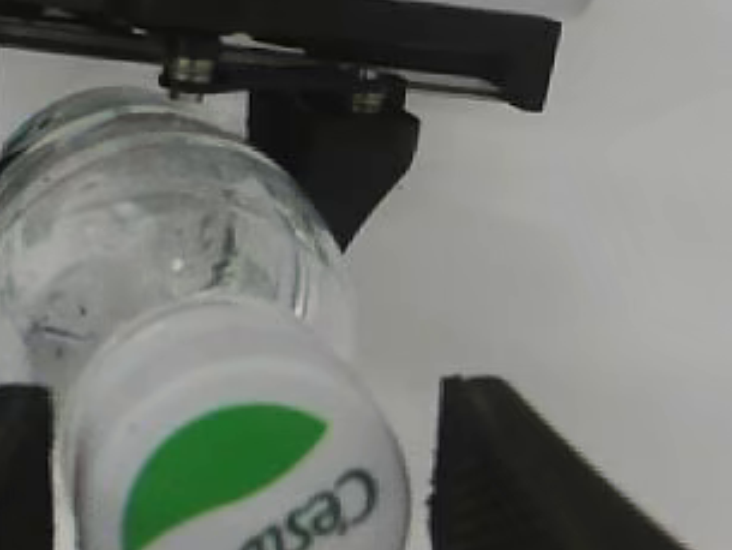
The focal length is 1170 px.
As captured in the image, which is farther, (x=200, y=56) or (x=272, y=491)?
(x=200, y=56)

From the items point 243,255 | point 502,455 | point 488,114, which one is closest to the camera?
point 502,455

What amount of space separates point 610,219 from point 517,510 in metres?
0.227

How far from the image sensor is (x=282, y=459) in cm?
10.9

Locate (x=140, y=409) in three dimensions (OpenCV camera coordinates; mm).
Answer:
(-21, 12, 106)

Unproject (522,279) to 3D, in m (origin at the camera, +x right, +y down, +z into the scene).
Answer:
(0.040, 0.001, 0.308)

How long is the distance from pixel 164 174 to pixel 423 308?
0.152 metres

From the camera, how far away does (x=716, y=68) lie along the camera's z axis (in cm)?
31.5

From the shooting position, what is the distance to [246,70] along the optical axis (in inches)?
7.58

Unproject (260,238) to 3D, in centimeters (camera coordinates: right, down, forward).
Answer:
(-1.4, -0.5, 15.6)

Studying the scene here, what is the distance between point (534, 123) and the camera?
0.999 ft

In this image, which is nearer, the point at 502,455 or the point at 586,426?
the point at 502,455

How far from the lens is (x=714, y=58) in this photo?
314 mm

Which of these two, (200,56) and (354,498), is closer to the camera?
(354,498)

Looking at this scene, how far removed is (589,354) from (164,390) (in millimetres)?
223

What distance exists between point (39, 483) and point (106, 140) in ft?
0.223

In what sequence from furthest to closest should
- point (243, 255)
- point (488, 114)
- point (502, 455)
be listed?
point (488, 114)
point (243, 255)
point (502, 455)

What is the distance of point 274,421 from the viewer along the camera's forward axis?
108mm

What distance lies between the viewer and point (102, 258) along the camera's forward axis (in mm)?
148

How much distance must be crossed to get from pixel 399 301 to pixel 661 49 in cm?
9.4

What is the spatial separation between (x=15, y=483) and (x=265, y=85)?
110 mm

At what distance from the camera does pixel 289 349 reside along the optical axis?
0.370ft

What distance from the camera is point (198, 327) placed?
0.379 ft
